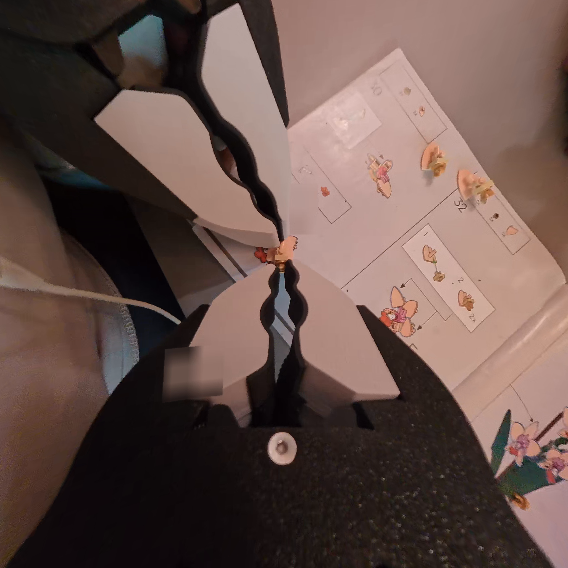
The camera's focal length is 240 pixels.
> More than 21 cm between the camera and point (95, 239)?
No
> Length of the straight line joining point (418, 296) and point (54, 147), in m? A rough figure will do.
0.18 m
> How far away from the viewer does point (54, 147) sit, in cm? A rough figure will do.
7 cm
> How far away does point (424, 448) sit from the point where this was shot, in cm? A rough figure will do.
5 cm
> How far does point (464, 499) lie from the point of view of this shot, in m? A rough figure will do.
0.04 m
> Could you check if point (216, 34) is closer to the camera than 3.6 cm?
No
